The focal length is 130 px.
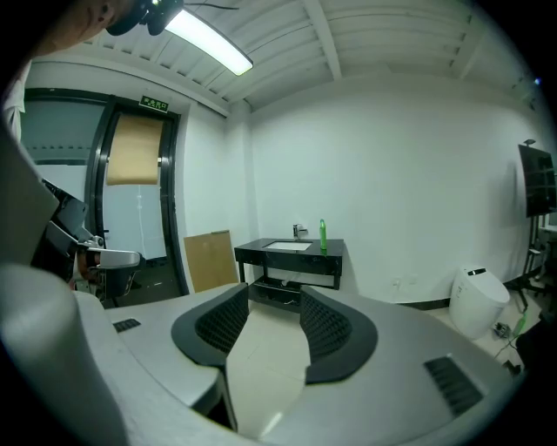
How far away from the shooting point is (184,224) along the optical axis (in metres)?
1.220

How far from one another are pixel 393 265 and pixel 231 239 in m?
1.897

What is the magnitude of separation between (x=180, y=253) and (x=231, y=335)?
171.1cm

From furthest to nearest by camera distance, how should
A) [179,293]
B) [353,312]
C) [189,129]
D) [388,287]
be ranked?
[179,293], [189,129], [388,287], [353,312]

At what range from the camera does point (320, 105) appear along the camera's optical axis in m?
1.188

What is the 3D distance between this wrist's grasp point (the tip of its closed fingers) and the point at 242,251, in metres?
1.201

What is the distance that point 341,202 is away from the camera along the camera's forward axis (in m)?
1.223

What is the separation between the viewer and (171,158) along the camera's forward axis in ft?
4.158

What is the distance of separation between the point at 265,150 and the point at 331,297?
1.810 m

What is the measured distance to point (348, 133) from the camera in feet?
3.614

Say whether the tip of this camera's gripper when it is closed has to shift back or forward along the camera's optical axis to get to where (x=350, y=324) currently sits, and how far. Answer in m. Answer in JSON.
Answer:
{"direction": "back", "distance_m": 0.054}

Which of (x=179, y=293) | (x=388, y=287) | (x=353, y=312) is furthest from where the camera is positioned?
(x=179, y=293)

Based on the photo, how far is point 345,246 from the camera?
4.050 feet

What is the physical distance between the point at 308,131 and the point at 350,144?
1.592ft

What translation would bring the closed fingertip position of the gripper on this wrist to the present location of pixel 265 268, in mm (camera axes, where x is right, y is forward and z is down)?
(-151, 1568, 572)

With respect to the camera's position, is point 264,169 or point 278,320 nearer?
point 278,320

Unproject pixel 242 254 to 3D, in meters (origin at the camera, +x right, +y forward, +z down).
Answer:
(-0.337, 1.240, 0.327)

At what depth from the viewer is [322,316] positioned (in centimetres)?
7.6

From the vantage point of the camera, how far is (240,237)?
163.6 cm

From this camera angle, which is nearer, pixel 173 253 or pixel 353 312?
pixel 353 312

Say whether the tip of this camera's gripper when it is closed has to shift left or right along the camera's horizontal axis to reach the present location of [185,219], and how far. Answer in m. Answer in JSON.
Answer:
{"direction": "left", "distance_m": 0.942}

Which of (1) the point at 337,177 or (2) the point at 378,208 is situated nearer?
(2) the point at 378,208

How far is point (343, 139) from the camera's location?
113.8cm

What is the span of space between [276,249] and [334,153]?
111.9cm

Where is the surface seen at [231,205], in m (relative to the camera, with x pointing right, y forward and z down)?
(-0.589, 1.664, -0.212)

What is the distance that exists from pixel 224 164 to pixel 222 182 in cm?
27.3

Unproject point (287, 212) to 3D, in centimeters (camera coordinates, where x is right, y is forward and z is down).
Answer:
(12.4, 152.1, -9.7)
